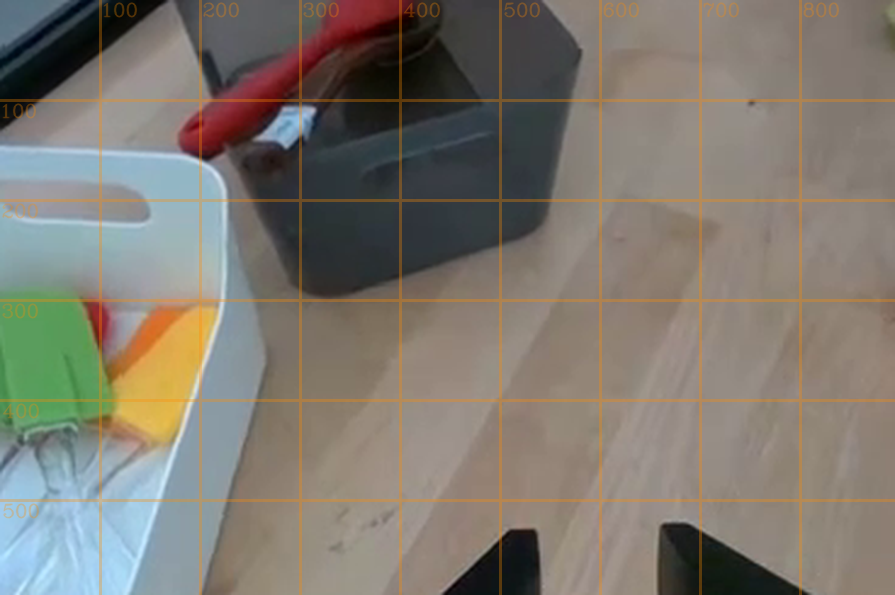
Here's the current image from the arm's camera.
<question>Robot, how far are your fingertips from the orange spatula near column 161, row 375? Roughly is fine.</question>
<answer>24 centimeters.</answer>
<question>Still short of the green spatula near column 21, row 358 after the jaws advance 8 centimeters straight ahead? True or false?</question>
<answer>True</answer>
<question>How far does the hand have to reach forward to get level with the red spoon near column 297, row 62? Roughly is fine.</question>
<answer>Roughly 26 centimeters.</answer>
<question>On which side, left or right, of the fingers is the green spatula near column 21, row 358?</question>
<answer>Pretty sure it's left.</answer>
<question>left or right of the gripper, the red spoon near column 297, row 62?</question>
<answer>Hmm, left.</answer>
